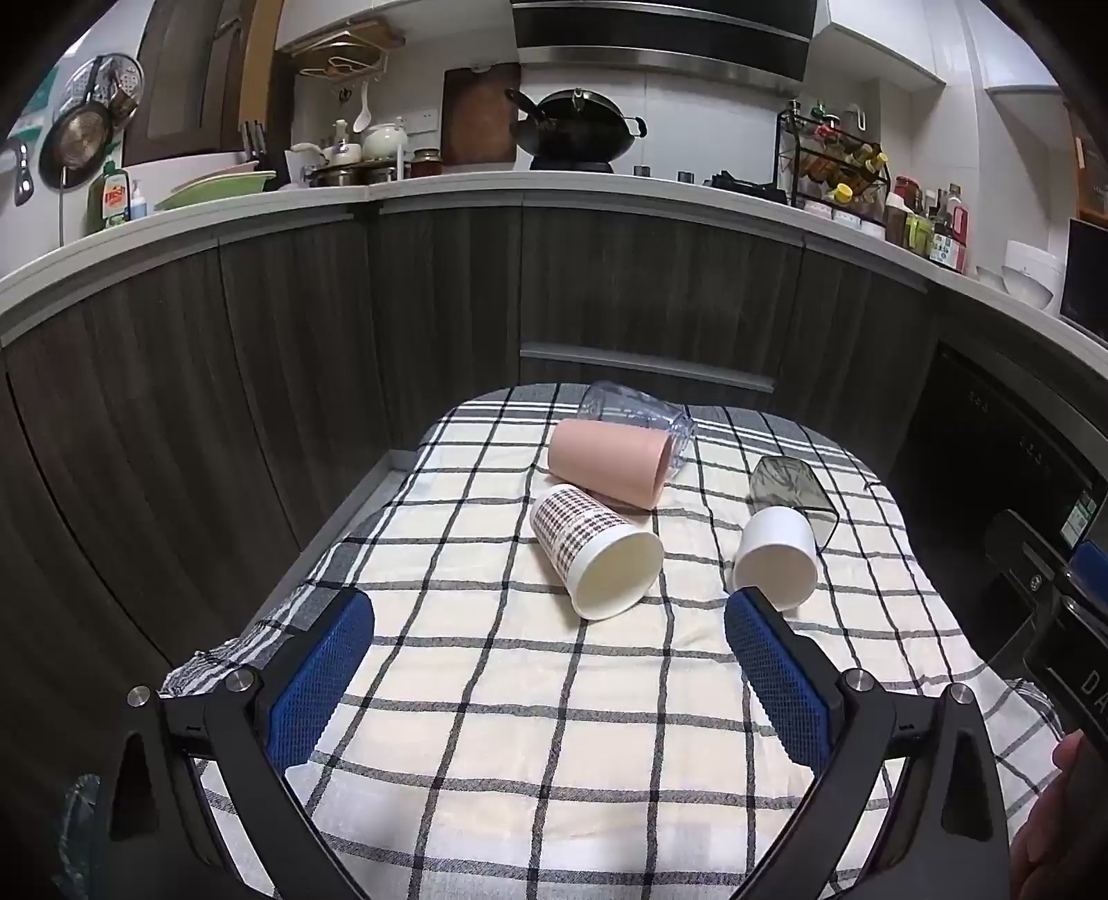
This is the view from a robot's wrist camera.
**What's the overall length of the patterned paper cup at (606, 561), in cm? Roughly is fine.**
10

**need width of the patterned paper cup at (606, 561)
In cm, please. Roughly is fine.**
6

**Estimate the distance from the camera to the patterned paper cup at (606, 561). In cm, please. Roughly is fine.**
27

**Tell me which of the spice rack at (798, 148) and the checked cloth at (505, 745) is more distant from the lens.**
spice rack

